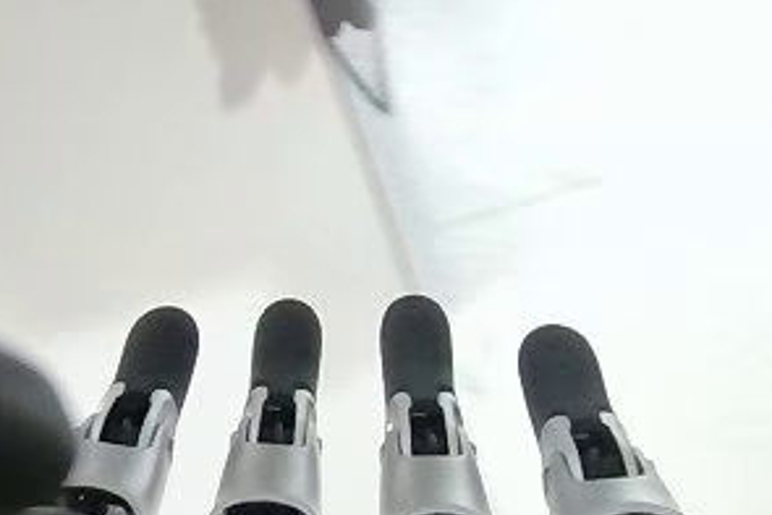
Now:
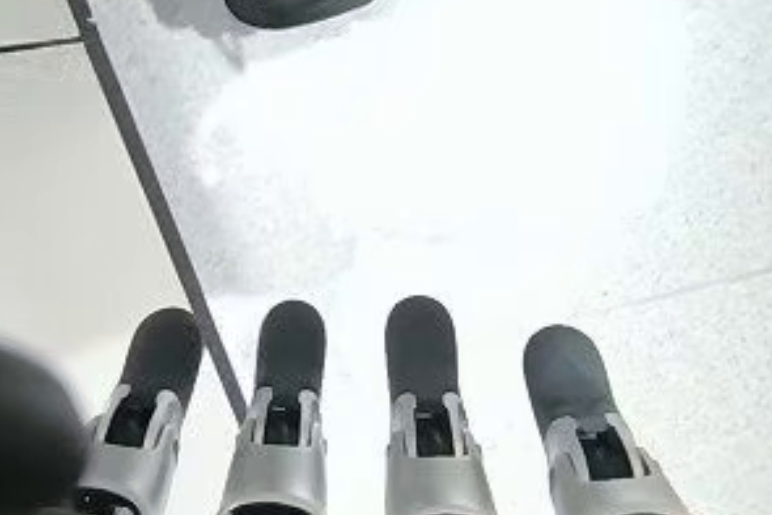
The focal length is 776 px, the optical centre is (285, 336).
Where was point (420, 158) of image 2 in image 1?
out of view
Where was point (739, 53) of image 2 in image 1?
out of view
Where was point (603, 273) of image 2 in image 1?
out of view
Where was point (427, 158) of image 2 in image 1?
out of view
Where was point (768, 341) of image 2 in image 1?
out of view
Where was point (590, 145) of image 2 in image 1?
out of view
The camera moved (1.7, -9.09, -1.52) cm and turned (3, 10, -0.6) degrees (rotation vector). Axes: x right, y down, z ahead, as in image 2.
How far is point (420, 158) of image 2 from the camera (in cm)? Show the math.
In image 1: out of view, so can't triangulate
Depth by eye ≈ 54.6 cm
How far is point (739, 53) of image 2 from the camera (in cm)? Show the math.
In image 1: out of view, so can't triangulate
Depth by eye ≈ 49.7 cm
